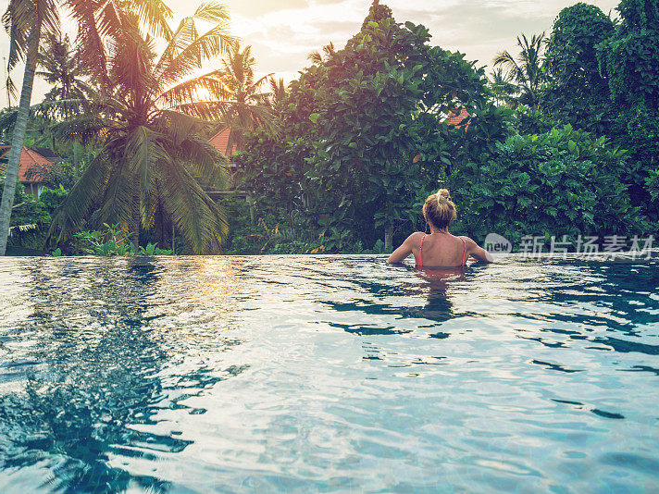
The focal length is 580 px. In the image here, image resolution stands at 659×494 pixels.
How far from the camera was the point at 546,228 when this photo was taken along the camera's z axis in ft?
39.8

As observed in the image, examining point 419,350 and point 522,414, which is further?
point 419,350

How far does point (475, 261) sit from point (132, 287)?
17.8ft

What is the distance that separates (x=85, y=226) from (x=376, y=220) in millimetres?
14842

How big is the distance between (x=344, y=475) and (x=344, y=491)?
0.13 metres

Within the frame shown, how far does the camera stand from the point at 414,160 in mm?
12965

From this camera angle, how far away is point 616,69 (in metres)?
18.4

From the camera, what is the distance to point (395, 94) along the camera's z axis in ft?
39.0

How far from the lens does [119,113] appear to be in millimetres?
17174

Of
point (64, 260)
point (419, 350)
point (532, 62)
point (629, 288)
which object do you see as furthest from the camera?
point (532, 62)

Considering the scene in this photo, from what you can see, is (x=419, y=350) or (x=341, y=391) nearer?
(x=341, y=391)

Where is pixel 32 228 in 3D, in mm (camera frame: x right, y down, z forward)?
(-10728, -653, 20814)

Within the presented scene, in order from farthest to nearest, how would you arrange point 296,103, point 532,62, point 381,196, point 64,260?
point 532,62, point 296,103, point 381,196, point 64,260

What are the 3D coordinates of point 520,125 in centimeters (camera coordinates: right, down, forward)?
(642, -409, 1963)

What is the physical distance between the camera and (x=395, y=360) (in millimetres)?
3983

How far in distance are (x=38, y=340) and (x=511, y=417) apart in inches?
140

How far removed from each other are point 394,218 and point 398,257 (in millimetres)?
4462

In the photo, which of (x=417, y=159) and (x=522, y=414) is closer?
(x=522, y=414)

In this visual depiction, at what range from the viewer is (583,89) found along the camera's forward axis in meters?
20.3

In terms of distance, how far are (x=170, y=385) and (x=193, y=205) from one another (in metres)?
13.2

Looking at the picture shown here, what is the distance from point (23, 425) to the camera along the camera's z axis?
115 inches

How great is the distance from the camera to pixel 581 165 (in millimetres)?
12598

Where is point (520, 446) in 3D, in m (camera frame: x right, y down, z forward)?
(0.87, 0.90, 2.65)
